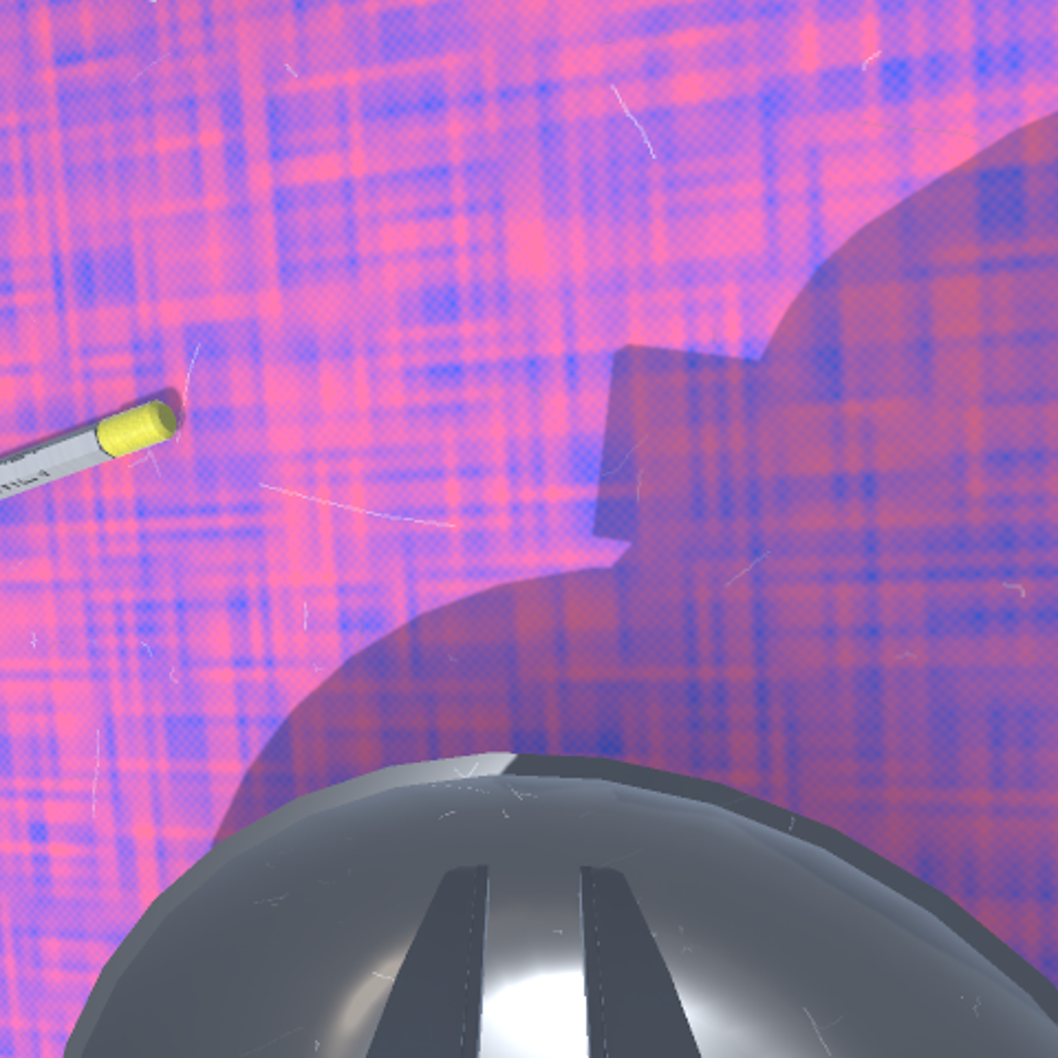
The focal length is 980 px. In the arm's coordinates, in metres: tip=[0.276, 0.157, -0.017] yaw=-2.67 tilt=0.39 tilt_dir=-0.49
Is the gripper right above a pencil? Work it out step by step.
Pencil: pixel (1, 479)
Spot straight below the gripper: (567, 815)
Gap right in the image ≈ -0.110 m
Gap up in the image ≈ 0.048 m
Image right, in the arm's axes = (cos(yaw), sin(yaw)) = (cos(-2.67), sin(-2.67)) = (-0.891, -0.454)
Image up, in the arm's axes = (-sin(yaw), cos(yaw)) = (0.454, -0.891)
Move = gap right × image right + gap up × image up = -0.110 × (-0.891, -0.454) + 0.048 × (0.454, -0.891) = (0.120, 0.007) m
New position = tip + move = (0.276, 0.157) + (0.120, 0.007) = (0.396, 0.164) m
Length of the move = √(0.120² + 0.007²) = 0.120 m
Lined up (within 0.02 m)? 0.120 ≥ 0.02, so no
